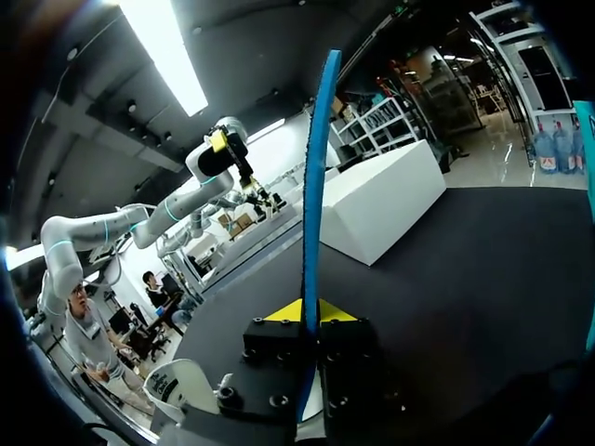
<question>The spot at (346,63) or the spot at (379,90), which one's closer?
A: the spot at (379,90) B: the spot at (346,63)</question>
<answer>A</answer>
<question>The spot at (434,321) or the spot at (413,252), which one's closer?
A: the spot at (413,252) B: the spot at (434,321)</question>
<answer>B</answer>
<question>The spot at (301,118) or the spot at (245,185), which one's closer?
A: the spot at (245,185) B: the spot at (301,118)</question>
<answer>A</answer>
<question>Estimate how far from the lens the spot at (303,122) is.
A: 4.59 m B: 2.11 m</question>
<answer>A</answer>
